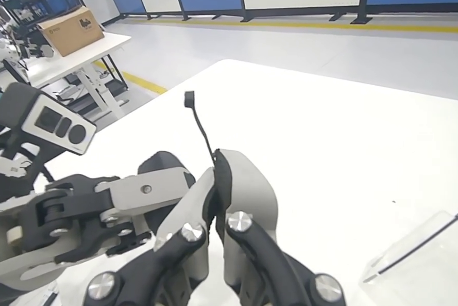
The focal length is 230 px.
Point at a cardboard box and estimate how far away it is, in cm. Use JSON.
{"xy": [69, 32], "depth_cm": 136.9}
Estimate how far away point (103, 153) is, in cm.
48.3
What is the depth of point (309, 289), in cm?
7.1
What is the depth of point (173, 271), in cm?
7.6
